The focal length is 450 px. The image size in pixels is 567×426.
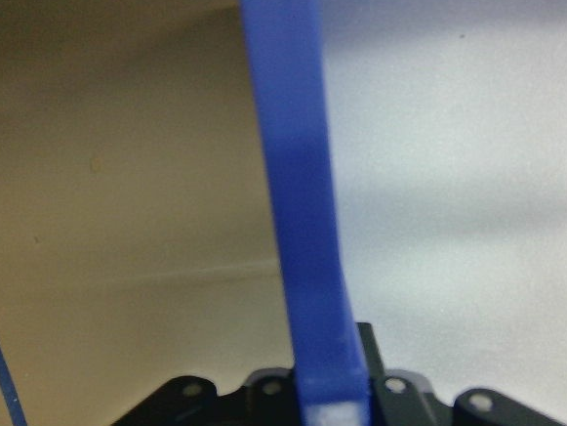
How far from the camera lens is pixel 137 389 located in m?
0.29

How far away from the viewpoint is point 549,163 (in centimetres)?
24.0

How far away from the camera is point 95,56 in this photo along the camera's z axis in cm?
22.7

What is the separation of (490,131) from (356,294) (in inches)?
4.58

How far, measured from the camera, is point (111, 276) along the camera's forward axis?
0.27 m

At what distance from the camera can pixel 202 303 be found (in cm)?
27.0

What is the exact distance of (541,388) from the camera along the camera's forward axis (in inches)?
11.19

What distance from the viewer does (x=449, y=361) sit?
27.8cm

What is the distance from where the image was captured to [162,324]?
0.28 meters

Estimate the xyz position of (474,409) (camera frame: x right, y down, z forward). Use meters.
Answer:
(0.043, 0.044, 0.101)

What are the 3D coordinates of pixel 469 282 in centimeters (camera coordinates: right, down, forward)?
(10.9, 4.1, 26.3)

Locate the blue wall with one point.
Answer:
(307, 263)

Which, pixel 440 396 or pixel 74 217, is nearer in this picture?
pixel 440 396

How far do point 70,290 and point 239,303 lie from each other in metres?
0.10

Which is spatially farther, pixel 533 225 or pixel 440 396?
pixel 533 225

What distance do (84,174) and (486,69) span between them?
0.22m

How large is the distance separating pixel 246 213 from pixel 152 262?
6.2cm

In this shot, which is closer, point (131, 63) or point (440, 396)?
point (440, 396)
